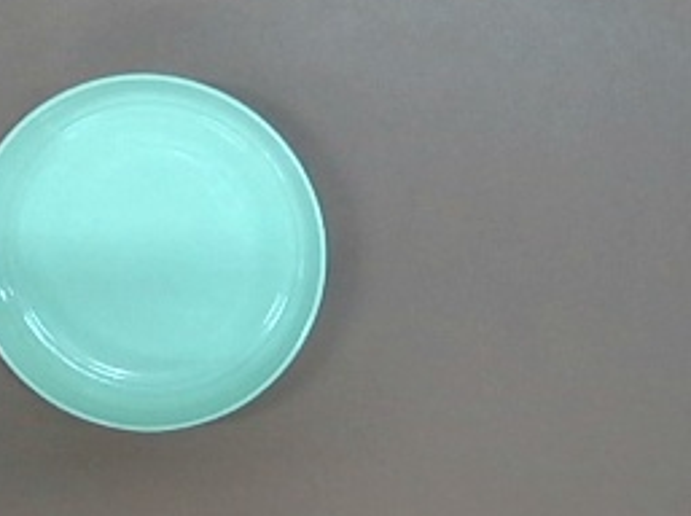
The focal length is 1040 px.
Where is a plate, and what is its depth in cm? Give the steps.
Location: (143, 216)
Opposite edges: (17, 124), (274, 381)
Apparent span = √((274 - 17)² + (381 - 124)²) = 363 px
True span ≈ 19.9 cm
Distance from the camera = focal length × true span / apparent span = 1040 × 19.9 / 363 = 57.0 cm
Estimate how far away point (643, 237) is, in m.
0.591
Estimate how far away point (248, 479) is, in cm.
62.1
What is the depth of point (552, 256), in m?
0.594
